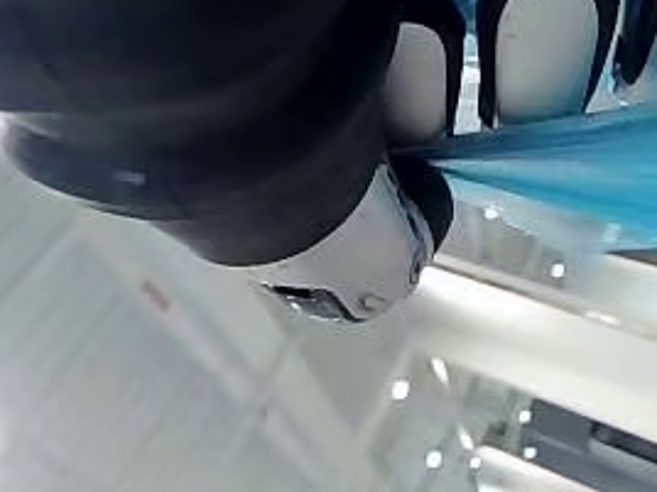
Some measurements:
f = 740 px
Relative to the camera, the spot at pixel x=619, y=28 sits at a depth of ninety-eight millimetres.
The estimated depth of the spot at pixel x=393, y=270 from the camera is one hundred sixteen millimetres.
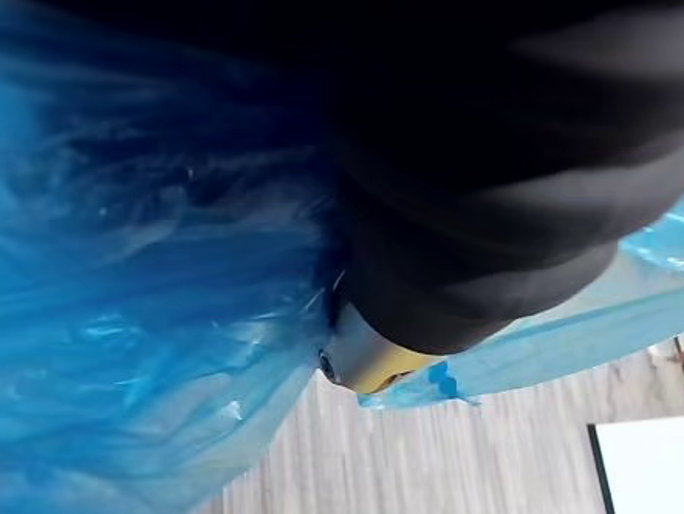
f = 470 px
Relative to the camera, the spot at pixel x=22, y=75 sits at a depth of one hundred two millimetres.
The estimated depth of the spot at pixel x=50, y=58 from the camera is one hundred two millimetres.
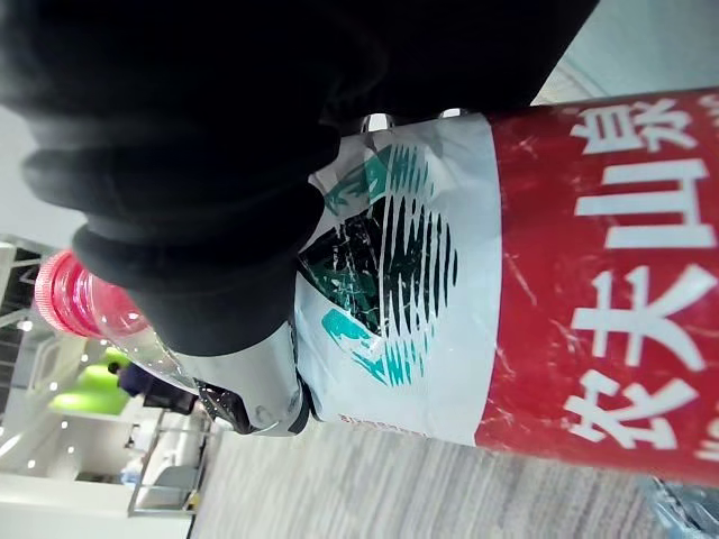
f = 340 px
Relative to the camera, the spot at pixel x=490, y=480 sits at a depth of six hundred twenty millimetres.
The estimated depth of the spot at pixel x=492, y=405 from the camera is sixty millimetres.
